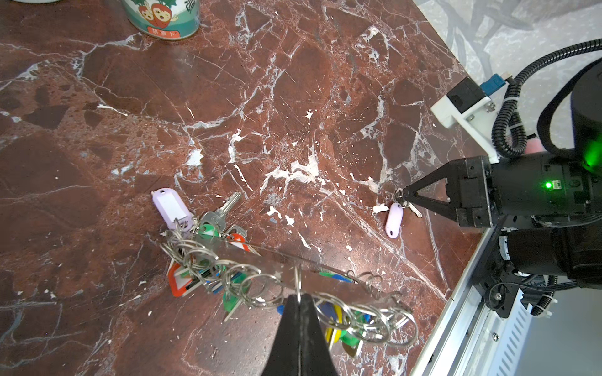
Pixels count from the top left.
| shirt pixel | Shirt not found. |
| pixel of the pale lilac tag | <394, 221> |
